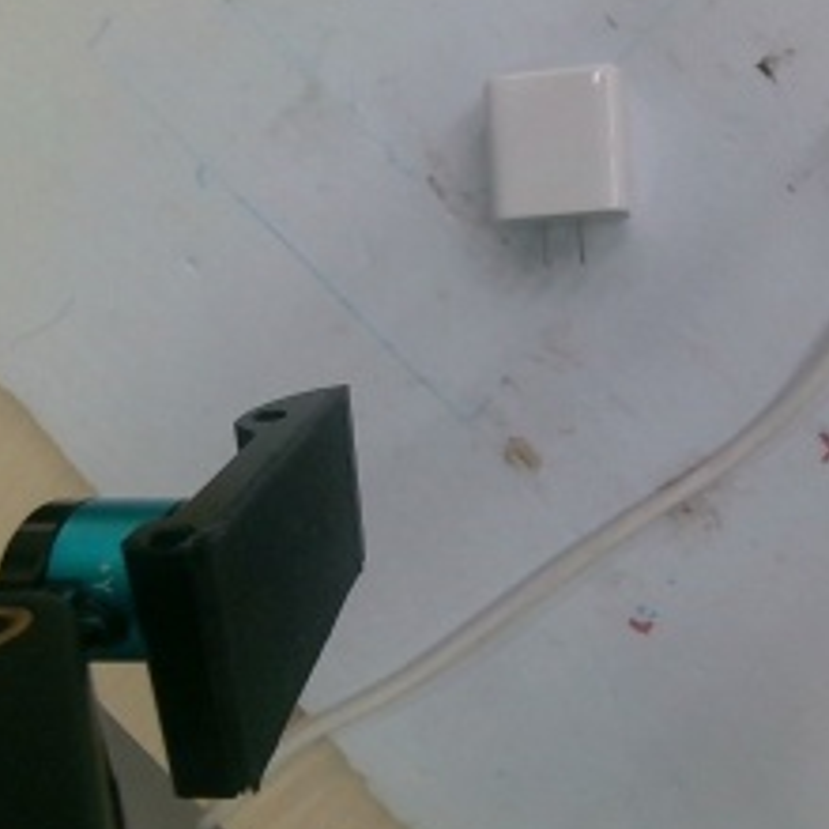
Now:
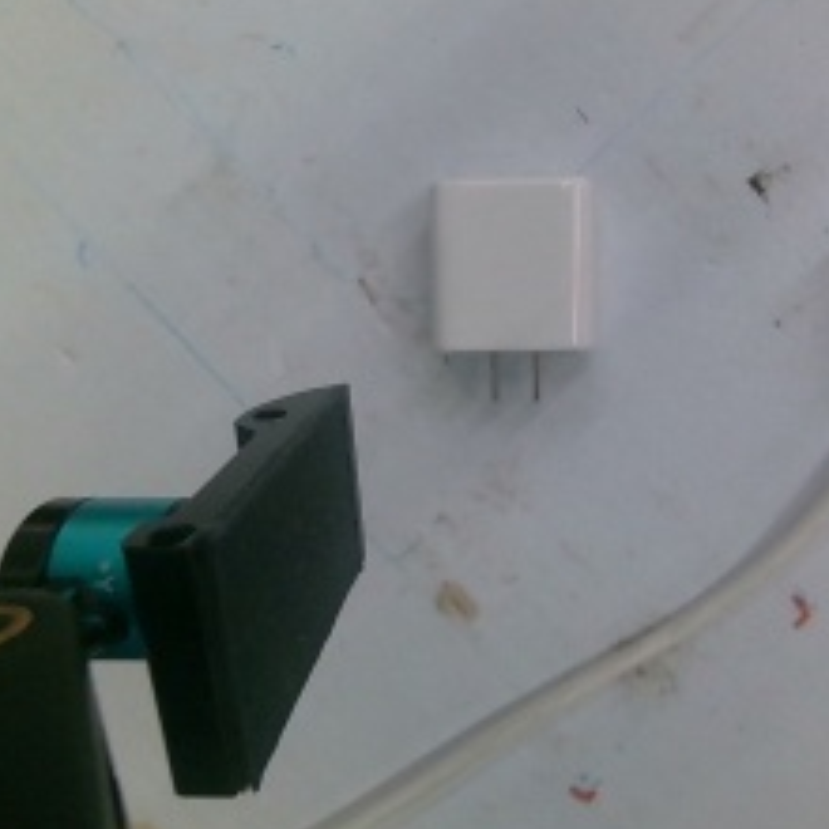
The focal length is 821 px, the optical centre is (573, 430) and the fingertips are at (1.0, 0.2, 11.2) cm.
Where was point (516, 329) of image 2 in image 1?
[562, 202]
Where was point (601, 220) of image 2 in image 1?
[630, 104]
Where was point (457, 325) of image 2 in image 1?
[512, 203]
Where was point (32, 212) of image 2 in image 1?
[160, 145]
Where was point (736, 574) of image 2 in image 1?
[767, 415]
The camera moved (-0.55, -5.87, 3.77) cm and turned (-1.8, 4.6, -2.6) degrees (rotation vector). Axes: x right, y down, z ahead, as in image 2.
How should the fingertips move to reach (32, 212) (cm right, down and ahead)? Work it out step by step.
Same point in image 1: (160, 145)
Lens distortion: small
With the camera's turn undone = (160, 145) rotated by (1.8, -4.6, 2.6) degrees = (83, 81)
Parallax in y = 81 − 212 = -131 px
Pixels from centre = 81 − 430 = -349 px
Depth = (focal length × move down − pixels from centre × move ahead) / parallax = (821 × (-5.87) − (-349) × 3.77) / (-131) = (-4819.27 − (-1315.73)) / (-131) = -3503.54 / (-131) = 26.7 cm
Right of the camera ≈ -17.8 cm
Down from the camera ≈ -7.1 cm
Offset = (right, down, depth) − fingertips = (-17.8, -7.1, 26.7) − (1.0, 0.2, 11.2) = (-18.8, -7.3, 15.5) cm
Between the fingers? no
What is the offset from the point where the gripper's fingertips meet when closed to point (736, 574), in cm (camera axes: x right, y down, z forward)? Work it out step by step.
Same point in image 1: (767, 415)
Lens distortion: small
With the camera's turn undone = (767, 415) rotated by (1.8, -4.6, 2.6) degrees = (700, 397)
Parallax in y = 397 − 574 = -177 px
Pixels from centre = 397 − 430 = -33 px
Depth = (focal length × move down − pixels from centre × move ahead) / parallax = (821 × (-5.87) − (-33) × 3.77) / (-177) = (-4819.27 − (-124.41)) / (-177) = -4694.86 / (-177) = 26.5 cm
Right of the camera = (x − centre x) × depth / focal length = (736 − 573) × 26.5 / 821 = 5.3 cm
Down from the camera = (y − centre y) × depth / focal length = (574 − 430) × 26.5 / 821 = 4.6 cm
Offset = (right, down, depth) − fingertips = (5.3, 4.6, 26.5) − (1.0, 0.2, 11.2) = (4.3, 4.4, 15.3) cm
Between the fingers? no
